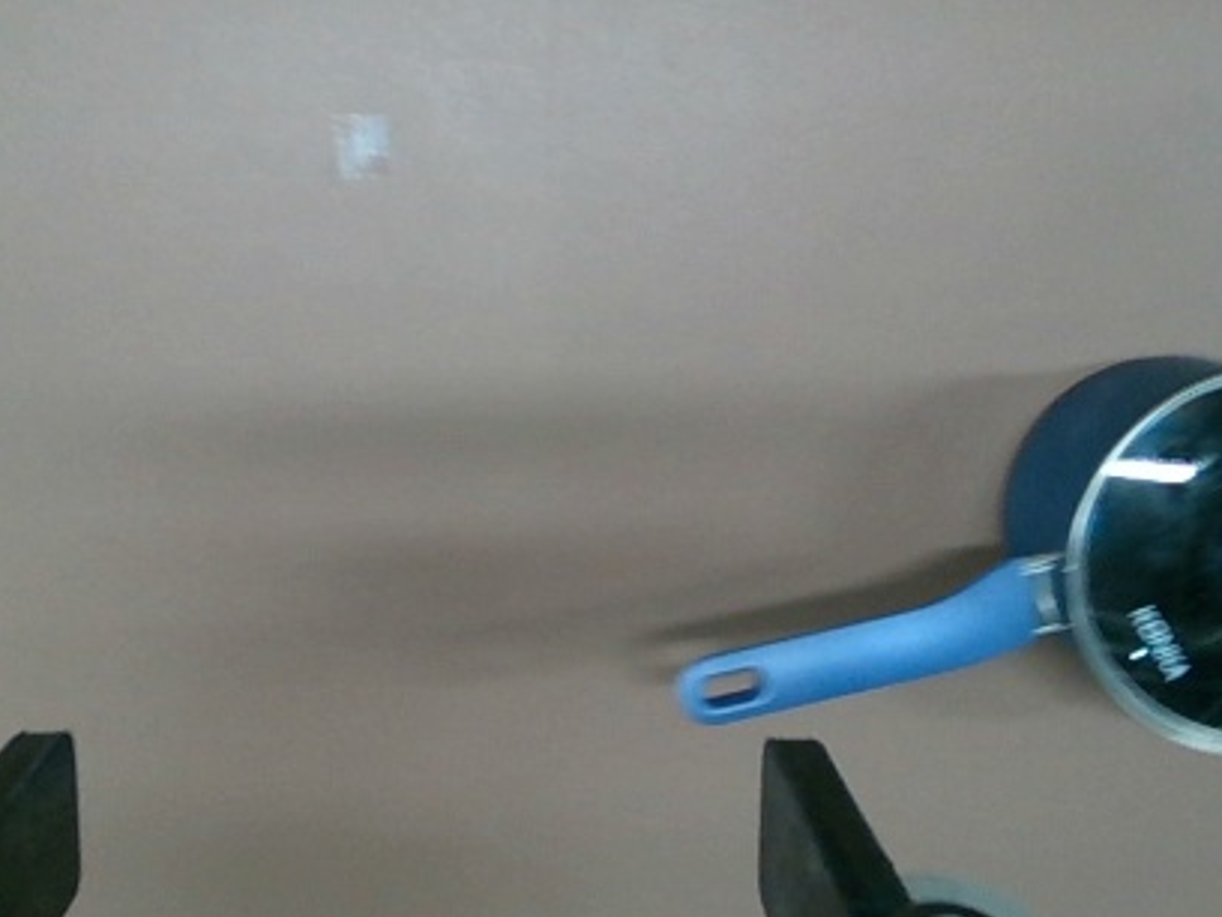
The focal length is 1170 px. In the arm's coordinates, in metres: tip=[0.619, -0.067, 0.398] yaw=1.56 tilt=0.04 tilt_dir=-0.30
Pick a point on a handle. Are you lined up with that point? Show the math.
Handle: pixel (864, 654)
Going straight down, the gripper lands at: (486, 345)
Offset right in the image ≈ 0.157 m
Offset up in the image ≈ -0.120 m
Image right, in the arm's axes = (cos(yaw), sin(yaw)) = (cos(1.56), sin(1.56)) = (0.011, 1.000)
Image up, in the arm's axes = (-sin(yaw), cos(yaw)) = (-1.000, 0.011)
Move = offset right × image right + offset up × image up = 0.157 × (0.011, 1.000) + (-0.120) × (-1.000, 0.011) = (0.122, 0.156) m
New position = tip + move = (0.619, -0.067) + (0.122, 0.156) = (0.741, 0.089) m
Distance to move = √(0.122² + 0.156²) = 0.198 m
Lined up (within 0.02 m)? 0.198 ≥ 0.02, so no
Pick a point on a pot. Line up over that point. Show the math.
Pot: pixel (1055, 462)
Going straight down, the gripper lands at: (486, 345)
Offset right in the image ≈ 0.259 m
Offset up in the image ≈ -0.053 m
Image right, in the arm's axes = (cos(yaw), sin(yaw)) = (cos(1.56), sin(1.56)) = (0.011, 1.000)
Image up, in the arm's axes = (-sin(yaw), cos(yaw)) = (-1.000, 0.011)
Move = offset right × image right + offset up × image up = 0.259 × (0.011, 1.000) + (-0.053) × (-1.000, 0.011) = (0.056, 0.258) m
New position = tip + move = (0.619, -0.067) + (0.056, 0.258) = (0.675, 0.191) m
Distance to move = √(0.056² + 0.258²) = 0.264 m
Lined up before moving (within 0.02 m)? 0.264 ≥ 0.02, so no
